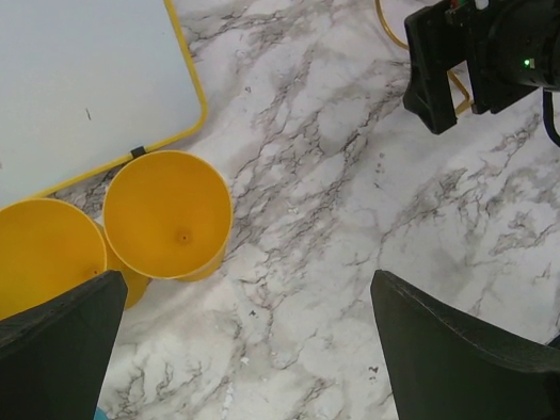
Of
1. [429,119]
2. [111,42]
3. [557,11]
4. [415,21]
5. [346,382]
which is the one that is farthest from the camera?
[346,382]

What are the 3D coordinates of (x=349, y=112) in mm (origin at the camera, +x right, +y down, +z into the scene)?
(79, -111, 484)

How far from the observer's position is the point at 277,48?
0.489 metres

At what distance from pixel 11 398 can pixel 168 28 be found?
13.41 inches

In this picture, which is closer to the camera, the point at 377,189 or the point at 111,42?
the point at 111,42

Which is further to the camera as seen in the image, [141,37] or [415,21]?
[141,37]

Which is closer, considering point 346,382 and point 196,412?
point 196,412

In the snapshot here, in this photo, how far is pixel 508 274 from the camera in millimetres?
469

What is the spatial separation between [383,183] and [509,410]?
41.6 cm

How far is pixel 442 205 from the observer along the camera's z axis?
1.560 ft

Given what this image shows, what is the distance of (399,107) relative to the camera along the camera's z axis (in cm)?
49.4

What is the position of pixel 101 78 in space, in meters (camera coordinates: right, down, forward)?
(-0.153, -0.113, 0.358)

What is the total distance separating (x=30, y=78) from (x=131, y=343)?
253mm

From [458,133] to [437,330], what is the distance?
17.87 inches

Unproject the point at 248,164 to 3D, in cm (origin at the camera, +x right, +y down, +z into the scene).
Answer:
(-3.5, -4.9, 45.4)

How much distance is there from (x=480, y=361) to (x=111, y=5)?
1.183 feet

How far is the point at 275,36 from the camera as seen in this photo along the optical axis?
492 mm

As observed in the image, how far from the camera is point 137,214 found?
0.308 metres

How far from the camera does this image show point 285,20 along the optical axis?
49.8 cm

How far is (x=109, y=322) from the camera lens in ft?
0.432

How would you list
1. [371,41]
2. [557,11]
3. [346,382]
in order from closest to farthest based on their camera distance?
[557,11], [346,382], [371,41]

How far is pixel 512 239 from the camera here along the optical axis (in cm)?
47.9

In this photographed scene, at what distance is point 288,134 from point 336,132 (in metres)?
0.055
